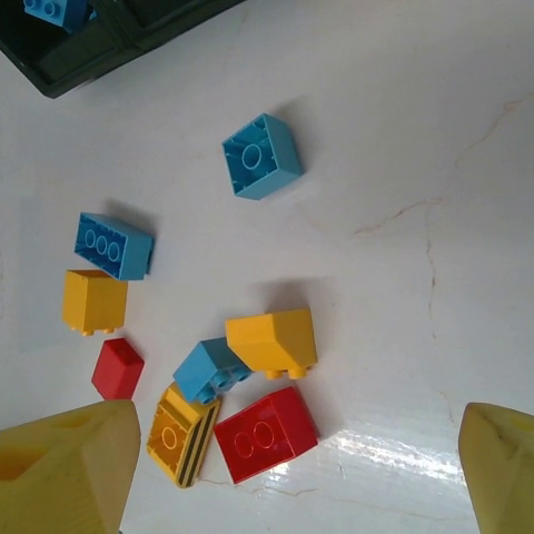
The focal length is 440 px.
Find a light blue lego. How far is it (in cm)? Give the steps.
Pixel: (263, 156)
Opposite edges: (243, 127), (277, 190)
Size in pixels = √((277 − 243)² + (190 − 127)²) = 72 px
Physical size ≈ 3.6 cm
Distance from the camera = focal length × physical size / size in pixels = 440 × 3.6 / 72 = 22.0 cm
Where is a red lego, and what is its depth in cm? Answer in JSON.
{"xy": [269, 433], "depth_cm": 21.5}
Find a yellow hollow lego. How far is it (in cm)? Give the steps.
Pixel: (94, 297)
Opposite edges: (92, 332), (97, 269)
Size in pixels = √((97 − 92)² + (332 − 269)²) = 63 px
Physical size ≈ 4.5 cm
Distance from the camera = focal length × physical size / size in pixels = 440 × 4.5 / 63 = 31.4 cm
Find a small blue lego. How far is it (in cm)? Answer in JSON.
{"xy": [210, 372], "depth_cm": 22.5}
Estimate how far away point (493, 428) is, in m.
0.080
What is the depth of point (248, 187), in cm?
22.1
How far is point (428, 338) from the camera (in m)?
0.190
